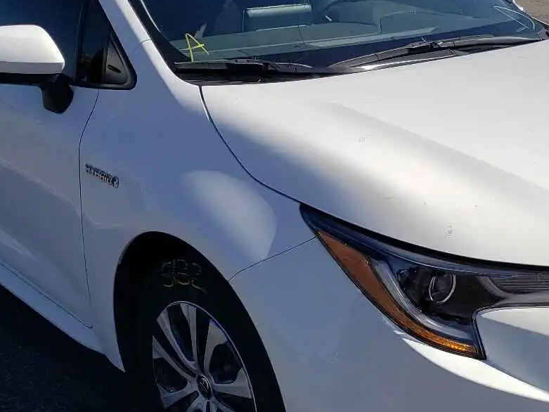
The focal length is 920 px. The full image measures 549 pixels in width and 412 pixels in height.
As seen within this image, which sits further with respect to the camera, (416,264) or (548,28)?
(548,28)

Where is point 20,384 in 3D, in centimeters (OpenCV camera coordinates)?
(-91, 65, 337)

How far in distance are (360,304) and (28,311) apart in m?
2.38

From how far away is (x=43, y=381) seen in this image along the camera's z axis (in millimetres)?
3394

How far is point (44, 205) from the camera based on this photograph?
2998 mm

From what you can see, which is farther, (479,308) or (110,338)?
(110,338)

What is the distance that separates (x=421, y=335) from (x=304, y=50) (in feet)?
3.96

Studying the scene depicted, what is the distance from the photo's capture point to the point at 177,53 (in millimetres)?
2678

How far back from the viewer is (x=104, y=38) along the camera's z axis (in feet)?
9.18

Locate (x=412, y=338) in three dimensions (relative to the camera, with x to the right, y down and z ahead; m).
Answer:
(0.29, 0.28, 1.89)

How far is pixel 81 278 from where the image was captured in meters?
2.87

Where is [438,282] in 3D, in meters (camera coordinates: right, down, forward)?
(0.35, 0.16, 1.92)

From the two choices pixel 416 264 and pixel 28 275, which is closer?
pixel 416 264

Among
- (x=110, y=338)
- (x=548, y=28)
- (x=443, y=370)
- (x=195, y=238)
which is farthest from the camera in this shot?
(x=548, y=28)

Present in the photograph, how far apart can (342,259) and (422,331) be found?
24 cm

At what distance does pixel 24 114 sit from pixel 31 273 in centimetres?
57

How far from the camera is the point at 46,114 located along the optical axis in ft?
9.59

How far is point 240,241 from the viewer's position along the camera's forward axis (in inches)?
84.7

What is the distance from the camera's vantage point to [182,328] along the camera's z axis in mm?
2500

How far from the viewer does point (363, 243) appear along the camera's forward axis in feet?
6.48

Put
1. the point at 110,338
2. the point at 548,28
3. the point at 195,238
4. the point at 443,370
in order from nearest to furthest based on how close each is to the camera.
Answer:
the point at 443,370, the point at 195,238, the point at 110,338, the point at 548,28

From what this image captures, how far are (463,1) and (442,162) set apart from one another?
1.50 metres
